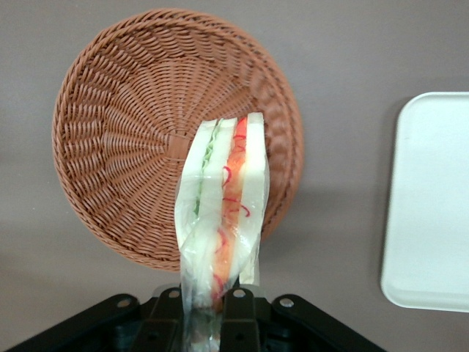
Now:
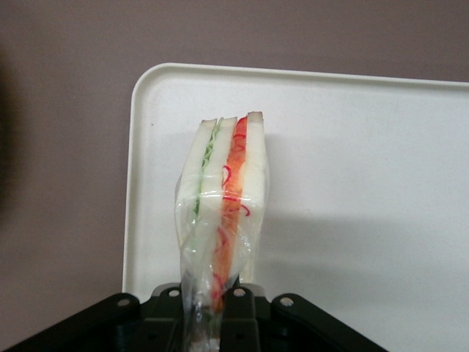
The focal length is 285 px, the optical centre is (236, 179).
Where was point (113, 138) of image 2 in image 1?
[373, 150]
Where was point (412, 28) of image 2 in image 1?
out of view
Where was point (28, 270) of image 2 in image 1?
[303, 248]
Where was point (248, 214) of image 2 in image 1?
moved
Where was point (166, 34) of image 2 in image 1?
[421, 68]
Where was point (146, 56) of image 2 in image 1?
[403, 85]
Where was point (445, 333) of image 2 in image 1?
out of view
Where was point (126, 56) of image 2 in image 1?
[386, 86]
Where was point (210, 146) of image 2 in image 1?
moved
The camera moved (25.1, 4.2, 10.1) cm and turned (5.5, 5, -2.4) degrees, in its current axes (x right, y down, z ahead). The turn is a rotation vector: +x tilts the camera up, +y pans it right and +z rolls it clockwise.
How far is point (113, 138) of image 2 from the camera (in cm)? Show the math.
Match in image 1: (373, 150)
Lens distortion: small
Without the rotation = (373, 150) rotated by (-5.5, -5, 2.4) degrees = (344, 183)
Disparity in x = 344 - 113 = 231 px
Pixels from centre = 344 - 236 = 108 px
Depth = (focal length · move right - pixels from centre · move ahead) / disparity = (285 · 25.1 - 108 · 10.1) / 231 = (7153.5 - 1090.8) / 231 = 6062.7 / 231 = 26.2 cm
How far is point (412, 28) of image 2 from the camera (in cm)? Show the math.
Match in image 1: out of view, so can't triangulate
Estimated depth ≈ 24.6 cm
